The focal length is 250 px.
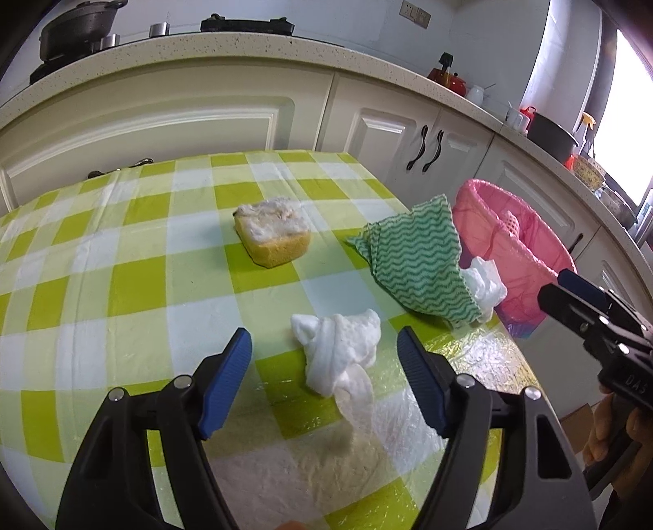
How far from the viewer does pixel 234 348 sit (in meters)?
0.100

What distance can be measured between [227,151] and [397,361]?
40.4 centimetres

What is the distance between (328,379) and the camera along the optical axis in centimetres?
13.4

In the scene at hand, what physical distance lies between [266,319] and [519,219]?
0.477 metres

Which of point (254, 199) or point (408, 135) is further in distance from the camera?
point (408, 135)

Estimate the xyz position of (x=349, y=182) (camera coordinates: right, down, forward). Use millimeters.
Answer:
(36, -131, 366)

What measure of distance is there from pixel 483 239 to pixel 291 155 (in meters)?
0.319

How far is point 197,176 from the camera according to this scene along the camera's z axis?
0.294 meters

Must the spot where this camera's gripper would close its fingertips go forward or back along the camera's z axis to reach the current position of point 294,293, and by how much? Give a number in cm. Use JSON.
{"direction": "forward", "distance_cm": 7.3}

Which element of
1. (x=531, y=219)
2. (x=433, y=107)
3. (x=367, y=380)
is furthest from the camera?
(x=433, y=107)

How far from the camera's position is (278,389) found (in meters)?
0.148

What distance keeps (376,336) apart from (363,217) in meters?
0.189

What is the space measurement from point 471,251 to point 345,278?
18.3 centimetres

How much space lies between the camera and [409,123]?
48.3cm

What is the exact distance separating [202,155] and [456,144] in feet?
2.119

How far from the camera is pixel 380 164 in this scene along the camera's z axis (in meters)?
0.548

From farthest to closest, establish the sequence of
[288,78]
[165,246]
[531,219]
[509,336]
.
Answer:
[531,219] → [288,78] → [509,336] → [165,246]

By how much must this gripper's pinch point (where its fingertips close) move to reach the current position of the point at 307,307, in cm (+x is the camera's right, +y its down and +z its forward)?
(-1.3, -0.4, 6.7)

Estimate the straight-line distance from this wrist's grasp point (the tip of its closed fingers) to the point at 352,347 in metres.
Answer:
0.019

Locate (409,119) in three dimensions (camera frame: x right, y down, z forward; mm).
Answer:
(191, -336, 473)

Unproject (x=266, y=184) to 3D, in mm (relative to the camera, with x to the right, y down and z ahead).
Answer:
(-76, -111, 310)

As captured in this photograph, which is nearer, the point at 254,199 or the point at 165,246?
the point at 165,246

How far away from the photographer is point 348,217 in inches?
11.68

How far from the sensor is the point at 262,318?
0.594ft

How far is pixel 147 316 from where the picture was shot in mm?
155

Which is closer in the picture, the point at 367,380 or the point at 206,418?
the point at 206,418

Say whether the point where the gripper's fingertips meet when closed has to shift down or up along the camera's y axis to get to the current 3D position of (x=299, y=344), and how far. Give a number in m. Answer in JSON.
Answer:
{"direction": "down", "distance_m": 0.019}
